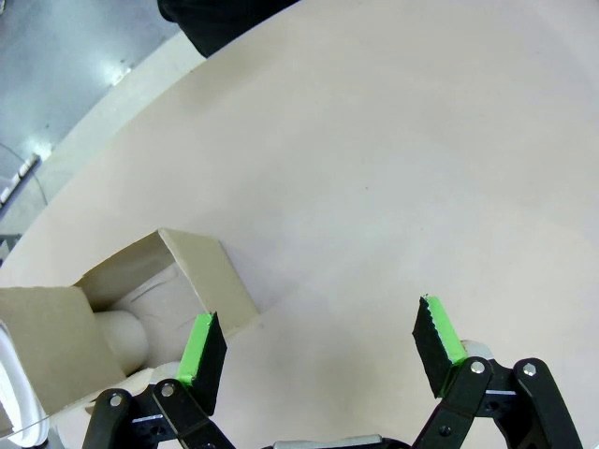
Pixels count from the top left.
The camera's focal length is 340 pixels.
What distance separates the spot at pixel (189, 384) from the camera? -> around 96 mm
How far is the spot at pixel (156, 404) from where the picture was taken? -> around 88 mm
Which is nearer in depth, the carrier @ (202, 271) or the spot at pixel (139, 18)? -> the carrier @ (202, 271)
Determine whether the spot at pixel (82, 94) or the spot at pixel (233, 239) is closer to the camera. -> the spot at pixel (233, 239)
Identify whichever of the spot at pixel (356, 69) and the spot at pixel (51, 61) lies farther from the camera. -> the spot at pixel (51, 61)
